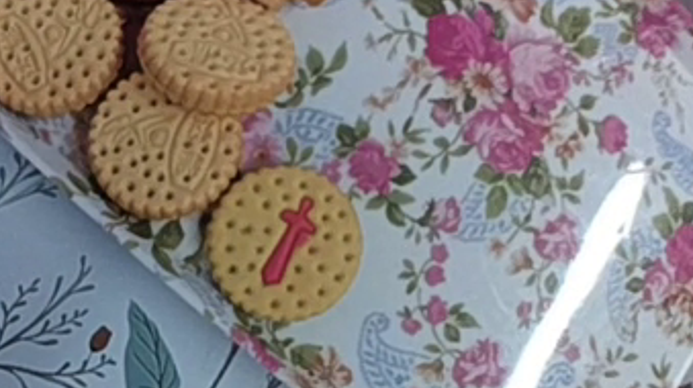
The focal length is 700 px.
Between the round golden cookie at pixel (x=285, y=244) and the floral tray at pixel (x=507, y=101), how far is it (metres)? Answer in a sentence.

The real-world distance between the floral tray at pixel (x=507, y=101) and the round golden cookie at pixel (x=285, y=244) is approximately 0.098m.

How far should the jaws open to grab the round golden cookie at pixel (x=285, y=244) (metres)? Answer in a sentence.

Edge to edge, the round golden cookie at pixel (x=285, y=244) spans 0.048m.

